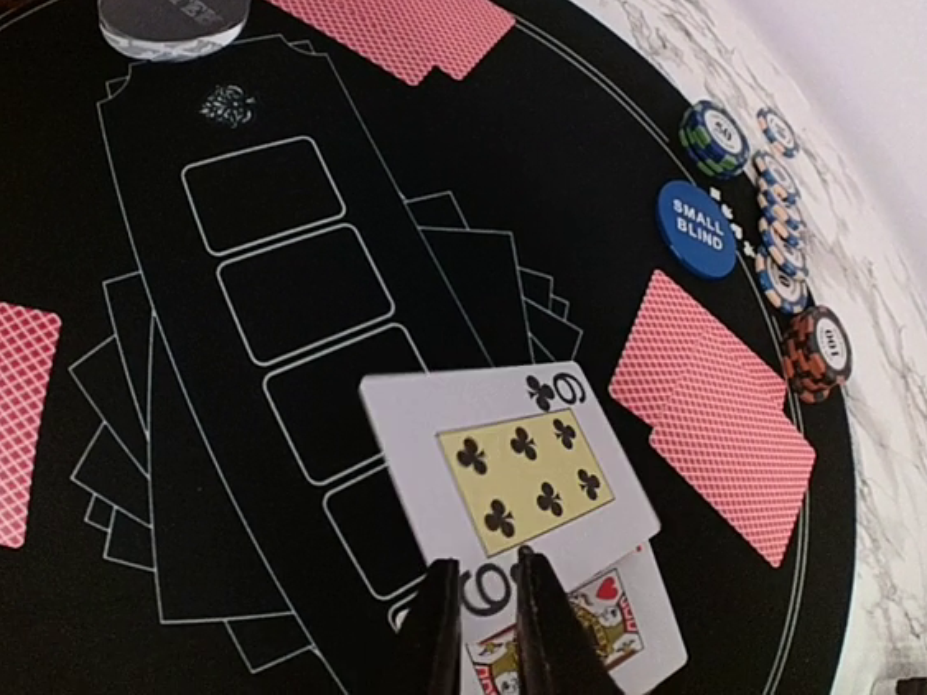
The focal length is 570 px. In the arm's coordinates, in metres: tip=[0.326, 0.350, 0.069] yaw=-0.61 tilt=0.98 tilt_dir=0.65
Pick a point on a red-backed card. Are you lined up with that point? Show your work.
Red-backed card: pixel (12, 340)
Where the gripper would land if lowered vertically: (401, 573)
Error right in the picture ≈ -0.114 m
Error up in the picture ≈ 0.047 m
Picture right, in the arm's axes = (cos(yaw), sin(yaw)) = (cos(-0.61), sin(-0.61)) = (0.820, -0.573)
Picture up, in the arm's axes = (-sin(yaw), cos(yaw)) = (0.573, 0.820)
Move = error right * picture right + error up * picture up = -0.114 * (0.820, -0.573) + 0.047 * (0.573, 0.820) = (-0.067, 0.104) m
Goal = tip + move = (0.326, 0.350) + (-0.067, 0.104) = (0.259, 0.454) m
Length of the move = sqrt((-0.067)^2 + 0.104^2) = 0.124 m
Lined up (within 0.02 m)? 0.124 >= 0.02, so no
